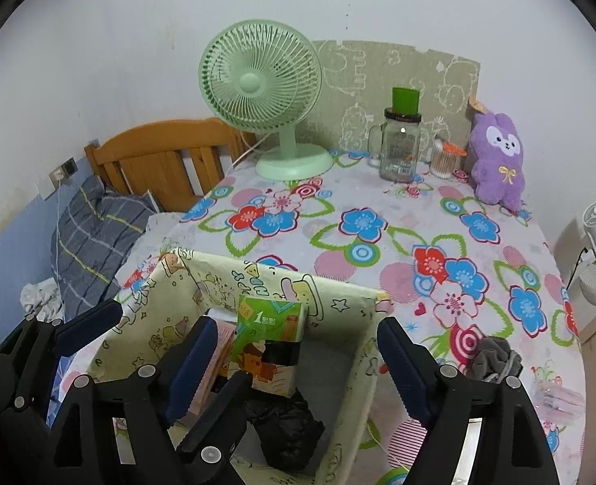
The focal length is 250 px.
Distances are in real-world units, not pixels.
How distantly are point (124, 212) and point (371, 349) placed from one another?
3.179ft

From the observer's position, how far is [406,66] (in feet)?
1.34

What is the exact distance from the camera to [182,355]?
0.08m

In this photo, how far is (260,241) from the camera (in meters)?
0.37

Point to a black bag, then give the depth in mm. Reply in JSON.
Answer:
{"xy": [287, 427], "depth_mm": 142}

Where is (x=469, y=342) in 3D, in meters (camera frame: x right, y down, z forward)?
(0.192, 0.109, 0.212)

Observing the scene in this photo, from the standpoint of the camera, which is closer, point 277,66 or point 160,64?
point 277,66

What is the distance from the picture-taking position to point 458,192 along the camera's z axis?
0.43 metres

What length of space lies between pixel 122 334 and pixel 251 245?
0.23 meters

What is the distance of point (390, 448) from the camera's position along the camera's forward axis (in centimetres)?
15.1

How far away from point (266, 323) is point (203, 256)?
8.4 centimetres

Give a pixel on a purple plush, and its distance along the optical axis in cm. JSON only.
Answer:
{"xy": [498, 160], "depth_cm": 35.5}

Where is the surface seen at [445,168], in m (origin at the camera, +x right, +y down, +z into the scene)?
(0.321, -0.165, 0.460)

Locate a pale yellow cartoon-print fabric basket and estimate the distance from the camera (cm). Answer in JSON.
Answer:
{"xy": [339, 301], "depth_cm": 17.7}

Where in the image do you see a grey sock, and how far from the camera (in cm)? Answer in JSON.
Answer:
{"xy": [494, 360], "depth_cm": 16.2}

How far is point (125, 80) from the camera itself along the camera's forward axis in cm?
59.3

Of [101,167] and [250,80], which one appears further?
[101,167]

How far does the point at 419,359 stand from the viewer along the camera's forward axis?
0.250ft

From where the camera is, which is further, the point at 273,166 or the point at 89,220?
the point at 89,220

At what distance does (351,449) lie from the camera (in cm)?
9.2

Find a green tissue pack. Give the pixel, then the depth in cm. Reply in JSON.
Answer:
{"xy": [270, 330], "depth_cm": 17.0}

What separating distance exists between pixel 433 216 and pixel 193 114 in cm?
70.4
